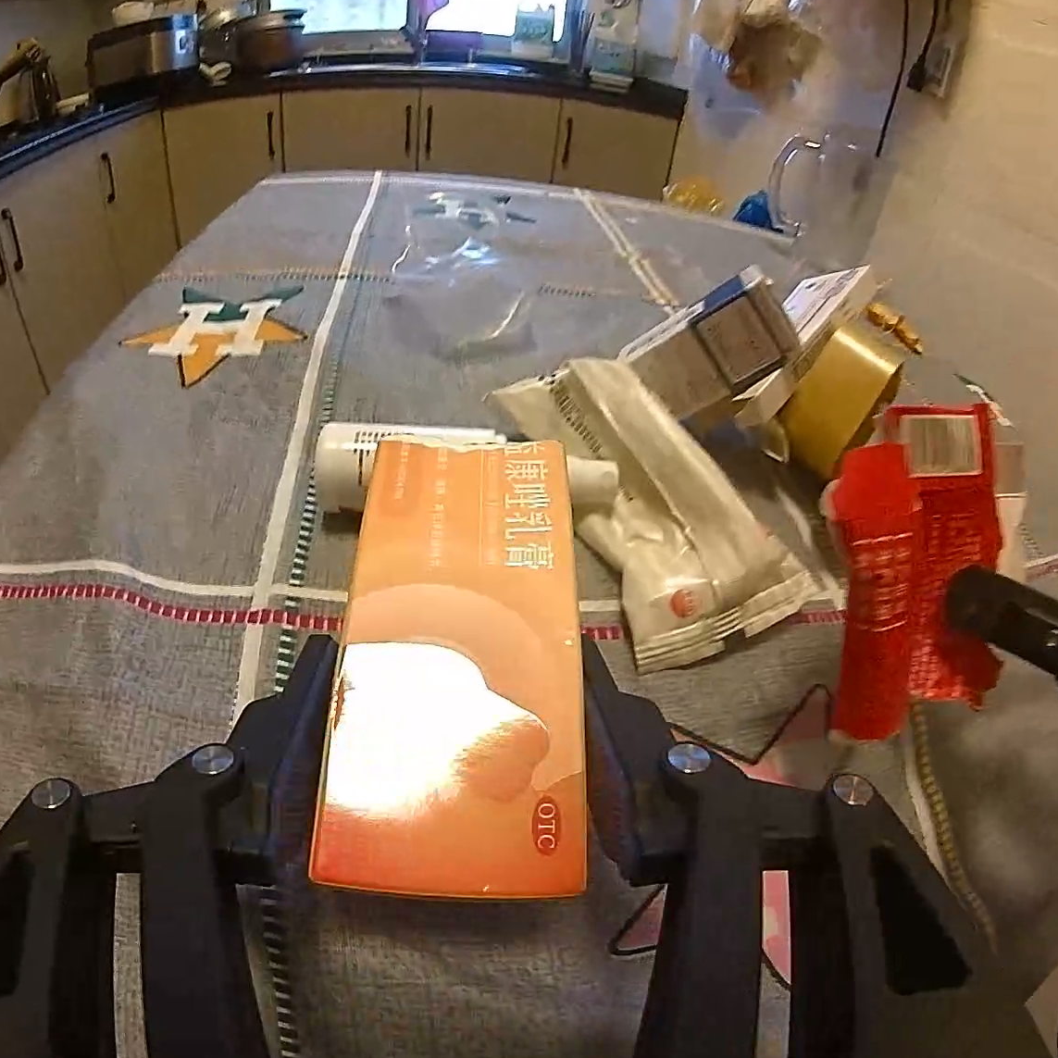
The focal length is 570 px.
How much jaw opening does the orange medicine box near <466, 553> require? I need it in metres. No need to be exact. approx. 0.05 m
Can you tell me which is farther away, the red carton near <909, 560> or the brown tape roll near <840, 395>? the brown tape roll
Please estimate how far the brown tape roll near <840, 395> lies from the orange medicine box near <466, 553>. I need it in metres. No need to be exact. approx. 0.18 m
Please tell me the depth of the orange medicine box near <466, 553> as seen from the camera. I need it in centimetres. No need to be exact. approx. 12 cm
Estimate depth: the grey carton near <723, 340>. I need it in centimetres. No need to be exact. approx. 20 cm
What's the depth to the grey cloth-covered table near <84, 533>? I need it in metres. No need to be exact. approx. 0.17 m
